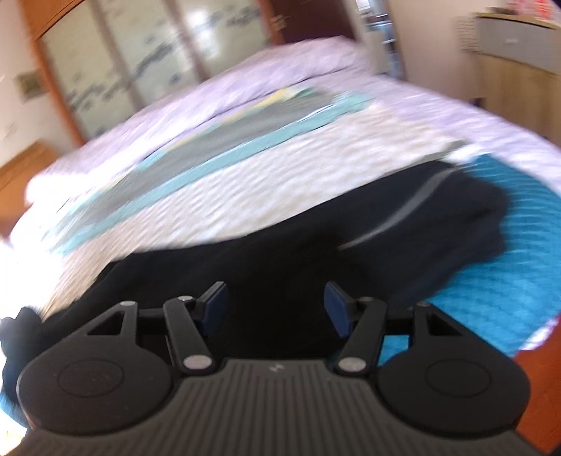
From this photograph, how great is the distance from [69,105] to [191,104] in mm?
1756

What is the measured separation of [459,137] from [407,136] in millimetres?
92

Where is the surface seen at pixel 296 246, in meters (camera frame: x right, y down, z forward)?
(0.020, 0.021, 0.265)

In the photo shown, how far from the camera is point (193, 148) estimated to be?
0.744 metres

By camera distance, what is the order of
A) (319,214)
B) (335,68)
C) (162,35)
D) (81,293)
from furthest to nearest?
1. (162,35)
2. (335,68)
3. (81,293)
4. (319,214)

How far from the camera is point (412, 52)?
1.389 meters

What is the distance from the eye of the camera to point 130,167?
1004 millimetres

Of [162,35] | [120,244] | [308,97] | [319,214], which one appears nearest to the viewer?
[319,214]

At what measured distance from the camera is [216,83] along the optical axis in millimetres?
1011

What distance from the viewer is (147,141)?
3.291 feet

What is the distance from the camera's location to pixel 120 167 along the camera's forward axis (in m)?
1.001

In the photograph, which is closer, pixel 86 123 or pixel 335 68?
pixel 335 68

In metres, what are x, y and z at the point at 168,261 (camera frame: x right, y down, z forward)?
(-0.140, 0.046, 0.314)

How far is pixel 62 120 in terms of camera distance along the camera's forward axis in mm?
1645

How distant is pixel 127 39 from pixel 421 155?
7.859ft

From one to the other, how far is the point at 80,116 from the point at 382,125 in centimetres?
252.3

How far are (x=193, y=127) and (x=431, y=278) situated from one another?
41.71 inches

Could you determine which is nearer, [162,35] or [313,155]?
[313,155]

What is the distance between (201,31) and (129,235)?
2025mm

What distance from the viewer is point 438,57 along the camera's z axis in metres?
1.178

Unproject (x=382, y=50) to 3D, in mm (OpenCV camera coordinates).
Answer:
(1118, -1856, 2155)

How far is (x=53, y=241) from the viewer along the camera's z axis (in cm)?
66.6

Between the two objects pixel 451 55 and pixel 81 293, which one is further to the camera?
pixel 451 55
